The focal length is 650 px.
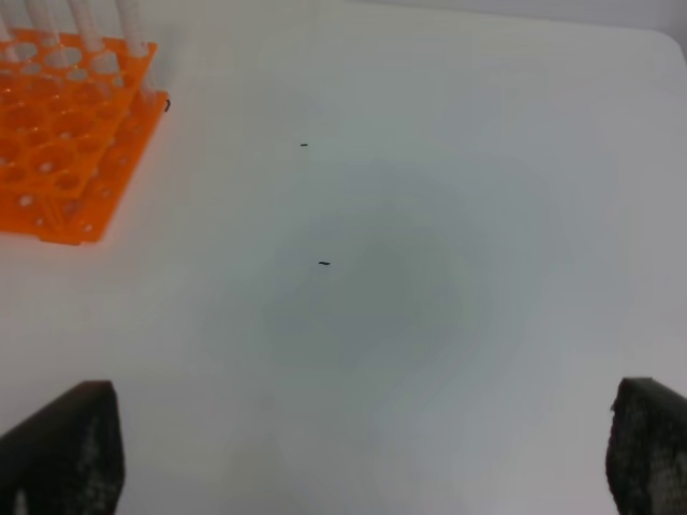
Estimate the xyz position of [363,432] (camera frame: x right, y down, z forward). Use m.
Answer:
(0.010, 0.104, 0.389)

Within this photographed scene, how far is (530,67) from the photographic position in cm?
62.0

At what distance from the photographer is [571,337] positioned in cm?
43.4

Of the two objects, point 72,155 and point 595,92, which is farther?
point 595,92

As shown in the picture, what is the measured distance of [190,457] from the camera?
1.235ft

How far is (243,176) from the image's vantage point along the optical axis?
1.705ft

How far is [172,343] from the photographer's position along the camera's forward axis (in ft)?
1.387

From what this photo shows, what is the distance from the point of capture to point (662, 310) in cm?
45.0

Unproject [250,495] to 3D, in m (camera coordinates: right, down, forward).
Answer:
(-0.053, 0.131, 0.364)

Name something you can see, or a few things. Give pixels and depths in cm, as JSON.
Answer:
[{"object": "rack", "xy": [66, 160], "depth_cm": 45.4}]

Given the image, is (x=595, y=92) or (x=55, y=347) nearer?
(x=55, y=347)

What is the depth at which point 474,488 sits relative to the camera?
1.214ft

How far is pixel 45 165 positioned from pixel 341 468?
28.3 cm

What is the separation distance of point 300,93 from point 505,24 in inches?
9.18

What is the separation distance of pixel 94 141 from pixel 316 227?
16.7 centimetres

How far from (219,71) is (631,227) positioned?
0.377 m

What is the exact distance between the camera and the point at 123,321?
1.417 feet
